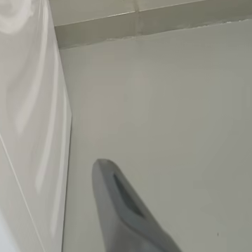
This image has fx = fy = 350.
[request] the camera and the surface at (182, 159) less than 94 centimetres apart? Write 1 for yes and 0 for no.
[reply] 1
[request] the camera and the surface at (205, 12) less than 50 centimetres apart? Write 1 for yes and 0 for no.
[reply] 0
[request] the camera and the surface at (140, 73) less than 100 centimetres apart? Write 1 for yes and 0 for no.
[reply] 1
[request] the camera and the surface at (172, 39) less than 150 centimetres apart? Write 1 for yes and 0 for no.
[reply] 1
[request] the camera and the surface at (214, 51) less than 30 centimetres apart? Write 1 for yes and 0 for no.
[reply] 0
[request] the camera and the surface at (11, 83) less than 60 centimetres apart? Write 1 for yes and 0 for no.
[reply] 1
